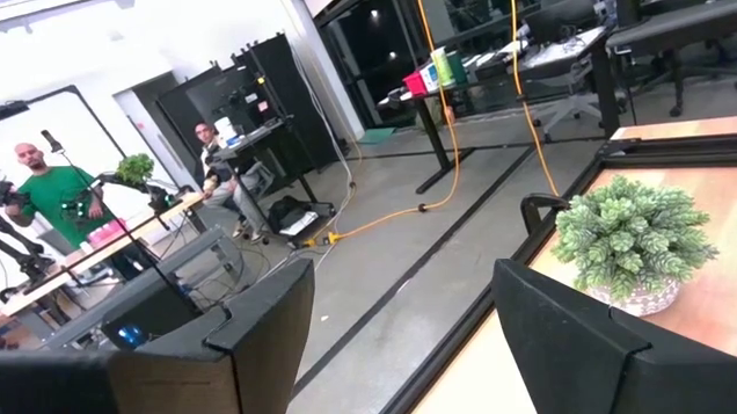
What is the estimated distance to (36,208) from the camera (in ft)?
9.01

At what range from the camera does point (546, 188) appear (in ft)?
8.60

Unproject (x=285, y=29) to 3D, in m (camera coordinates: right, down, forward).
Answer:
(-1.153, -2.461, 5.203)

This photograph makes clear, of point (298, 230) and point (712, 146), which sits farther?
point (298, 230)

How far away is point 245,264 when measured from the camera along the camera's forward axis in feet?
11.89

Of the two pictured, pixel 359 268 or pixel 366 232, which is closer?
pixel 359 268

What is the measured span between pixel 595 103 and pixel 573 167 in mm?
921

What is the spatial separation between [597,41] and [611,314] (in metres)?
2.39

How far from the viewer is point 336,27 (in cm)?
514.7

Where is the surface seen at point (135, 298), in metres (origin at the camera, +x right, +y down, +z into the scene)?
(-1.597, 0.626, 2.537)

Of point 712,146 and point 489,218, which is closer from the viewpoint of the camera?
point 712,146

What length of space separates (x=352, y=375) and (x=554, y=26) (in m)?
2.29

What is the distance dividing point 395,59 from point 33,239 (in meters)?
4.15

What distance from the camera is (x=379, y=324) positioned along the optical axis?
2097 millimetres

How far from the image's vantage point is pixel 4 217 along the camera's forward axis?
2.63 metres

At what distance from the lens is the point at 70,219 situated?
2.81 m

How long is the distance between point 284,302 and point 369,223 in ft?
10.81

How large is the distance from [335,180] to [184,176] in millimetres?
1796

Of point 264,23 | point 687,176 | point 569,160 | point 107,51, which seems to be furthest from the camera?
point 264,23

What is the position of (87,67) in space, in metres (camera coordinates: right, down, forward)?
(-2.994, -1.480, 3.969)

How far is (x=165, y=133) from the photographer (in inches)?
165.10

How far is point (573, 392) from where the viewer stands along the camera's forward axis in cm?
6.9

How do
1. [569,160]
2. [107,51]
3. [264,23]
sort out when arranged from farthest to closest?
[264,23], [107,51], [569,160]
